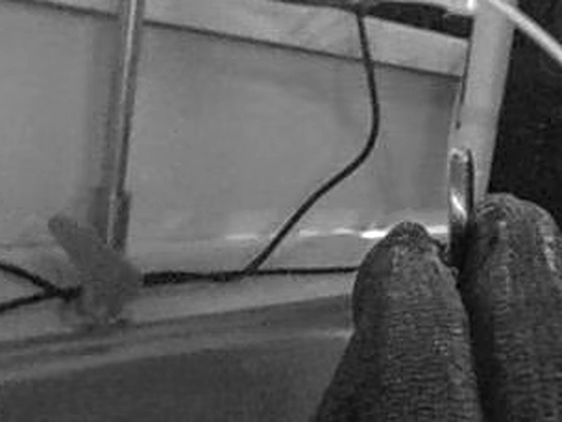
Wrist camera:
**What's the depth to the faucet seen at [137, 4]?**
About 47.9 centimeters.

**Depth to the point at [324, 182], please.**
About 67.8 centimeters.

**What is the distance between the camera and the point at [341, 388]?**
About 7.0 centimeters.

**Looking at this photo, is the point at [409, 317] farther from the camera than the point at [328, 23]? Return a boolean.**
False

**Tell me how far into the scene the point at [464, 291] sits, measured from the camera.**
About 8.3 centimeters.

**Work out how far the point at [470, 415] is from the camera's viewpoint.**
About 6.2 centimeters.

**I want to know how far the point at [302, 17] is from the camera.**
About 58.3 centimeters.

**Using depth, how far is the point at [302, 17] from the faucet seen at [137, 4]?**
About 14.8 centimeters.

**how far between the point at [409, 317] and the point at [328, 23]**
About 55.5 centimeters.

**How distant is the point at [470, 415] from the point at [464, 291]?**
About 2.3 centimeters.

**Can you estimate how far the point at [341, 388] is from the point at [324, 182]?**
About 61.1 centimeters.

